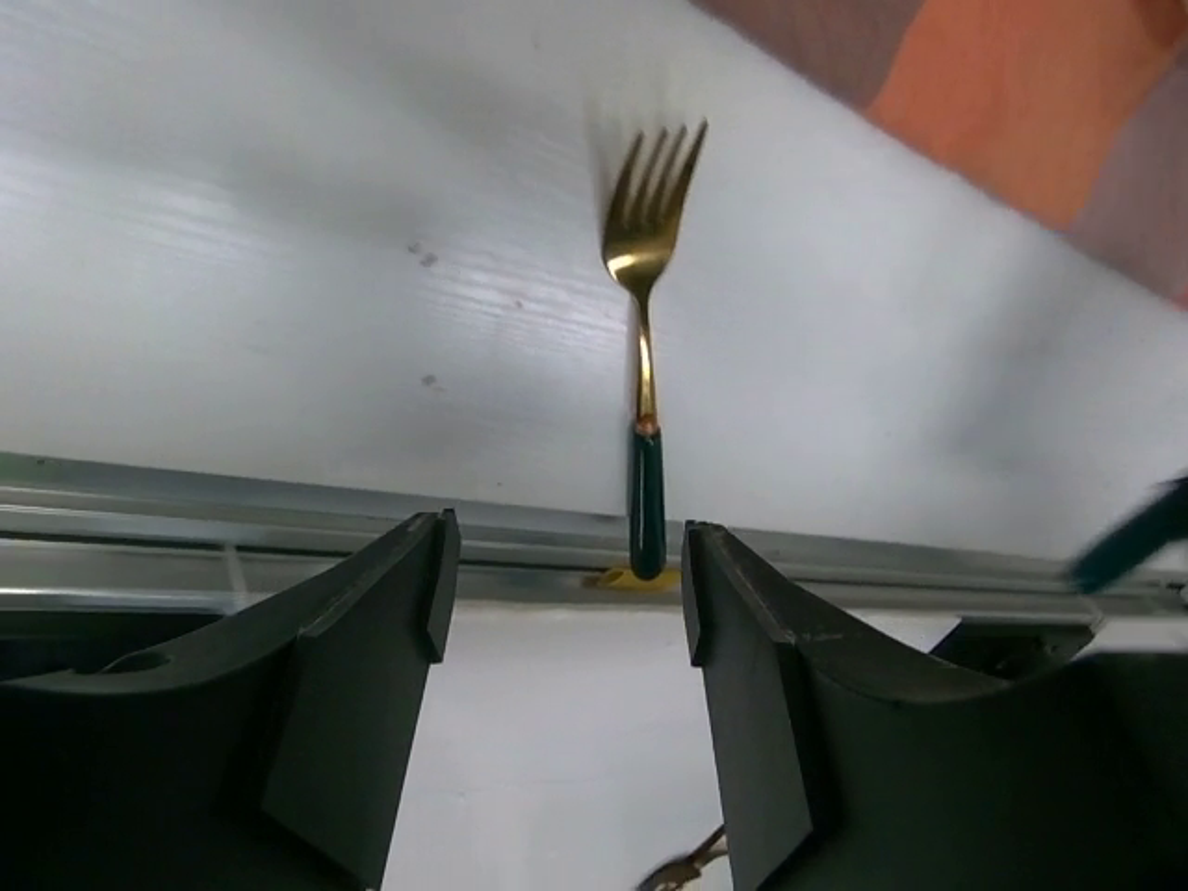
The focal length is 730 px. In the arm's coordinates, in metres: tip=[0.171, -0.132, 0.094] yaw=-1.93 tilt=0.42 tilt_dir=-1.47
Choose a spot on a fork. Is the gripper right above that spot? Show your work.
Fork: at (645, 208)
Where the gripper would land: (463, 328)
Offset right in the picture: about 0.056 m
Offset up in the picture: about 0.028 m
Picture right, in the arm's axes = (cos(yaw), sin(yaw)) = (cos(-1.93), sin(-1.93)) = (-0.352, -0.936)
Picture up, in the arm's axes = (-sin(yaw), cos(yaw)) = (0.936, -0.352)
Move = offset right * picture right + offset up * picture up = 0.056 * (-0.352, -0.936) + 0.028 * (0.936, -0.352) = (0.006, -0.062) m
New position = tip + move = (0.171, -0.132) + (0.006, -0.062) = (0.177, -0.194) m
Length of the move = sqrt(0.006^2 + (-0.062)^2) = 0.062 m
Lined up (within 0.02 m)? 0.062 >= 0.02, so no
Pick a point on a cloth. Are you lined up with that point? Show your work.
Cloth: at (1053, 101)
Where the gripper would land: (463, 328)
Offset right in the picture: about 0.193 m
Offset up in the picture: about 0.047 m
Picture right, in the arm's axes = (cos(yaw), sin(yaw)) = (cos(-1.93), sin(-1.93)) = (-0.352, -0.936)
Picture up, in the arm's axes = (-sin(yaw), cos(yaw)) = (0.936, -0.352)
Move = offset right * picture right + offset up * picture up = 0.193 * (-0.352, -0.936) + 0.047 * (0.936, -0.352) = (-0.024, -0.197) m
New position = tip + move = (0.171, -0.132) + (-0.024, -0.197) = (0.147, -0.329) m
Length of the move = sqrt((-0.024)^2 + (-0.197)^2) = 0.198 m
Lined up (within 0.02 m)? 0.198 >= 0.02, so no
